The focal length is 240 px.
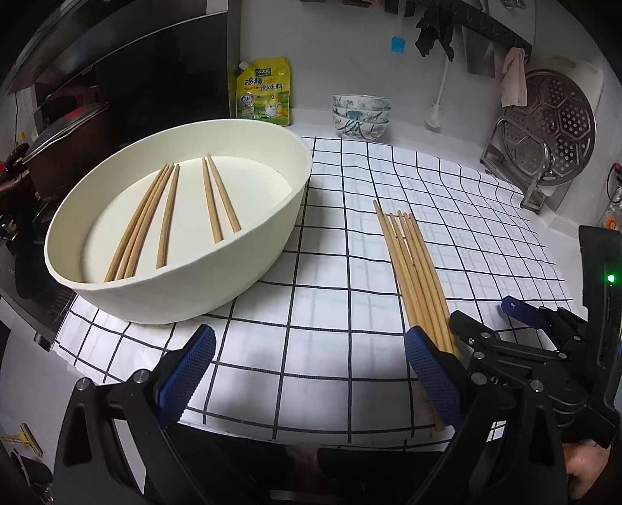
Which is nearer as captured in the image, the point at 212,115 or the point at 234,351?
the point at 234,351

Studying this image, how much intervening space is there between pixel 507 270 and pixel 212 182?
1.304ft

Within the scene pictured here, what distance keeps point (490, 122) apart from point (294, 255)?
65.9cm

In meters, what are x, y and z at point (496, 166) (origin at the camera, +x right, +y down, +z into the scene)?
(0.490, -0.249, 0.450)

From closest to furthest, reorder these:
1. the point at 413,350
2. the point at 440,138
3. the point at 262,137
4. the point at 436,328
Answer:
the point at 413,350 → the point at 436,328 → the point at 262,137 → the point at 440,138

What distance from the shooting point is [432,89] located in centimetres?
40.4

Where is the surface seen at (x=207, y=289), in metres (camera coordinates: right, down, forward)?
(-0.065, 0.018, 0.139)

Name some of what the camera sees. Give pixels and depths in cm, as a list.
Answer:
- basin (167, 217): 20.9 cm

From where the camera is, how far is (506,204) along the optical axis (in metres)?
0.358

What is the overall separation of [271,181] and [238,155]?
8.7cm

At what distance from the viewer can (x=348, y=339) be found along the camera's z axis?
0.172 metres

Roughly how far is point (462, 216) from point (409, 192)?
9.1cm

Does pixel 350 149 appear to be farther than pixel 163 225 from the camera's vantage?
Yes

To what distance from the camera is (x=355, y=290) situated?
0.203 m

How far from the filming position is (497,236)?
28.2cm

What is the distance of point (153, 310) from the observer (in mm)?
128

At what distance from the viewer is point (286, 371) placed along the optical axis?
0.496 ft

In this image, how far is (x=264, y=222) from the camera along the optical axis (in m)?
0.134
